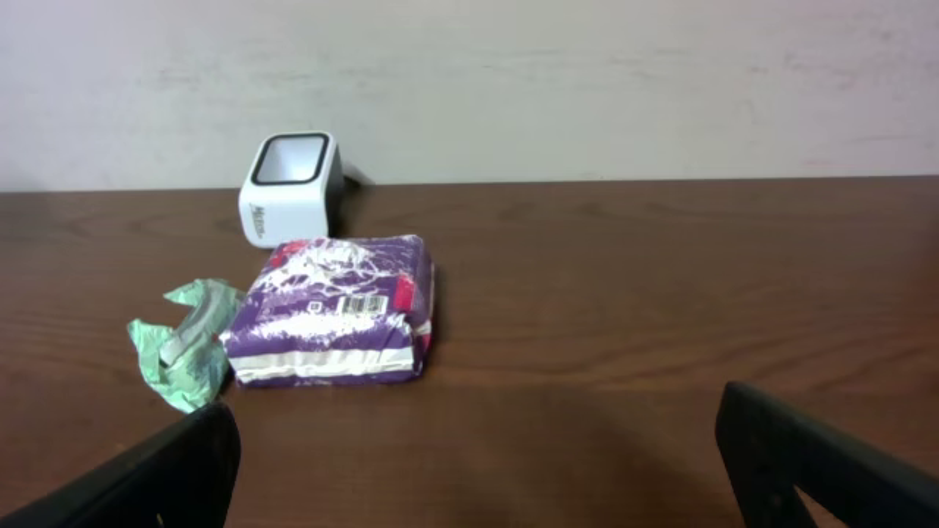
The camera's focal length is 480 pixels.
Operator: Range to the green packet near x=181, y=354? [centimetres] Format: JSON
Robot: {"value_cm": 30.5}
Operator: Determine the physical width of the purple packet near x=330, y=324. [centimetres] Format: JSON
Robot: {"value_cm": 12.9}
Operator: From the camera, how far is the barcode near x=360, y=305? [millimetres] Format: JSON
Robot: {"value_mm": 310}
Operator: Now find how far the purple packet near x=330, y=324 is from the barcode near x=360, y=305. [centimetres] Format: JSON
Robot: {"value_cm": 2.2}
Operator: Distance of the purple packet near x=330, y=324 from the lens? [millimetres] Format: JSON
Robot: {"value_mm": 301}
